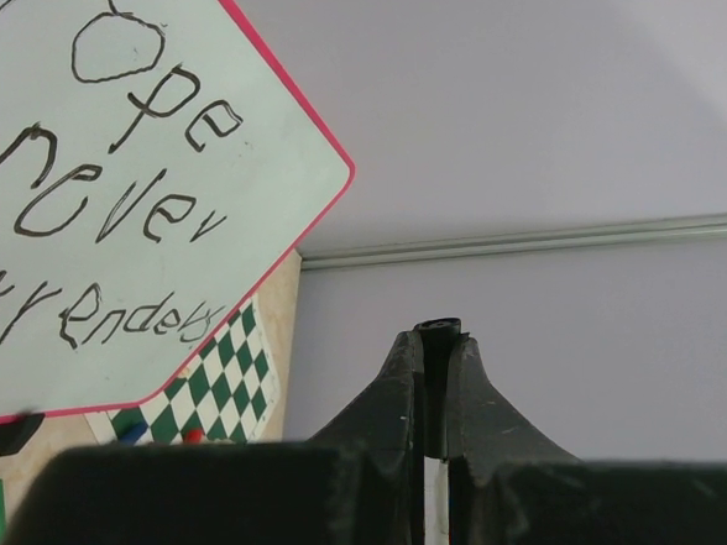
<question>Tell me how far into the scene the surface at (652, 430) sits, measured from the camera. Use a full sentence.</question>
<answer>The scene depth at the surface at (652, 430) is 751 millimeters.</answer>
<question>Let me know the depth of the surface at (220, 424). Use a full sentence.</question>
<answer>As far as I can tell, the surface at (220, 424) is 658 millimeters from the camera.</answer>
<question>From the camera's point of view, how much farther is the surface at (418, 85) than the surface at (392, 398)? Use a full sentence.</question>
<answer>The camera's distance to the surface at (418, 85) is greater than its distance to the surface at (392, 398) by 570 millimeters.</answer>
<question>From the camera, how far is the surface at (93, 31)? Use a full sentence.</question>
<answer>The distance between the lens and the surface at (93, 31) is 229 millimeters.</answer>
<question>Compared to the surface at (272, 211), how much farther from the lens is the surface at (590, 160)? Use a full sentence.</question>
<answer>The surface at (590, 160) is more remote from the camera than the surface at (272, 211) by 338 millimeters.</answer>
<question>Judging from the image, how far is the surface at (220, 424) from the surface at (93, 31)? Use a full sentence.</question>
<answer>The distance separating the surface at (220, 424) and the surface at (93, 31) is roughly 513 millimeters.</answer>
